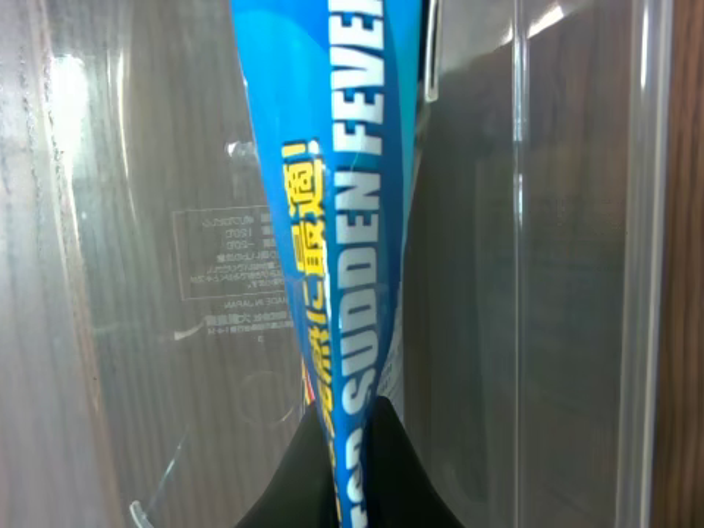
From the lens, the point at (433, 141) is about 0.161 m away.
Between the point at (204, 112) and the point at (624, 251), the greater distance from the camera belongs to the point at (624, 251).
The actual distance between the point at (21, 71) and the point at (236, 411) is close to 0.128 m.
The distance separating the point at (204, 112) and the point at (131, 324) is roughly 0.074 m.
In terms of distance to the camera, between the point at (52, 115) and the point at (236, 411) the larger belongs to the point at (236, 411).
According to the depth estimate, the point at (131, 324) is 0.158 m from the camera.
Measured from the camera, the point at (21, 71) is 0.142 m away.
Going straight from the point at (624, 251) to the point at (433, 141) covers 0.084 m.
